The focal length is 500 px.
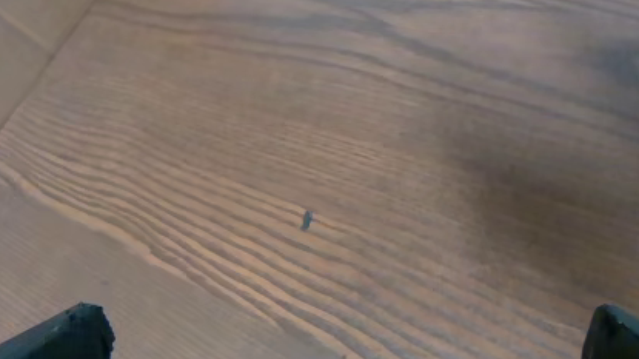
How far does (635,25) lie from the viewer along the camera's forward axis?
1.091 feet

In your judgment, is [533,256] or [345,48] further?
[345,48]

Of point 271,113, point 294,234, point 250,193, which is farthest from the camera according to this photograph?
point 271,113

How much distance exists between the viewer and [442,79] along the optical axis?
0.367 metres

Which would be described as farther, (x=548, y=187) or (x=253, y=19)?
(x=253, y=19)

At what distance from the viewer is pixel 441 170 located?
1.111ft

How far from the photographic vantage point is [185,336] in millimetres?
353

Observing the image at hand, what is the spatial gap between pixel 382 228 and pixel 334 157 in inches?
2.66

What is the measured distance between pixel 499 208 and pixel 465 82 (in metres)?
0.101

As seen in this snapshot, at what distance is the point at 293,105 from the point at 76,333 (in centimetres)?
32.8

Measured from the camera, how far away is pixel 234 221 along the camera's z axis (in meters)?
0.378

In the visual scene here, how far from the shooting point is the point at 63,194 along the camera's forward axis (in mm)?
450

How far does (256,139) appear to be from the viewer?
0.403m

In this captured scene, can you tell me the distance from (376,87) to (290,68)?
8.1cm

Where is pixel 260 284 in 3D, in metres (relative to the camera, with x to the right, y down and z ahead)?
(-0.040, 0.072, 0.350)

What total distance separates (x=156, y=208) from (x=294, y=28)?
0.194 metres

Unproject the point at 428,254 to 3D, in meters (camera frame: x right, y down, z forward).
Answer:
(0.070, 0.048, 0.319)

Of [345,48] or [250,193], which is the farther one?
[345,48]

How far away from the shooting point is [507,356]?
0.280 metres

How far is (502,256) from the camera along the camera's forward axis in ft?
0.994

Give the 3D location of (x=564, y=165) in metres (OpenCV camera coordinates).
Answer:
(0.156, -0.009, 0.312)

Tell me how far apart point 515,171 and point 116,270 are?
304 mm

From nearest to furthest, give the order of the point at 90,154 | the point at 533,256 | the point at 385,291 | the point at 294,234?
the point at 533,256 < the point at 385,291 < the point at 294,234 < the point at 90,154
